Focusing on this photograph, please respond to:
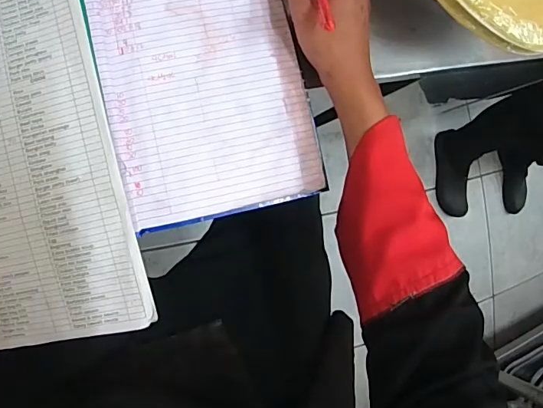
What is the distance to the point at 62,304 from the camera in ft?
1.220

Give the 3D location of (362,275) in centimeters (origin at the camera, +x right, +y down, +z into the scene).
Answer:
(7.7, 5.9, 38.6)

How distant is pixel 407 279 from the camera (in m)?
0.363

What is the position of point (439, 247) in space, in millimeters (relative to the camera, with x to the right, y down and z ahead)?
(140, 37, 371)

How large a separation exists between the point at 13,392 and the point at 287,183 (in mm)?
375

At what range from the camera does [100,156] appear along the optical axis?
36.3 cm

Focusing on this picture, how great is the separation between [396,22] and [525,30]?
0.501ft

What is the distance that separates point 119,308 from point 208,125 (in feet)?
0.570

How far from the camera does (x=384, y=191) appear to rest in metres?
0.370

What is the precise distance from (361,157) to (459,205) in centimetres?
111.4

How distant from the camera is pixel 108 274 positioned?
37.7 centimetres

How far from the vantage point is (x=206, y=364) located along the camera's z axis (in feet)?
1.566

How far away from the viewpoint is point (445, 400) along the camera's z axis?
0.326m

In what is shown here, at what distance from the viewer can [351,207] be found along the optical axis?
1.320 ft

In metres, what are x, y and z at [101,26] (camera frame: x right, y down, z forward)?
(-0.140, -0.152, 0.363)

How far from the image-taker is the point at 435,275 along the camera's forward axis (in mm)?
362
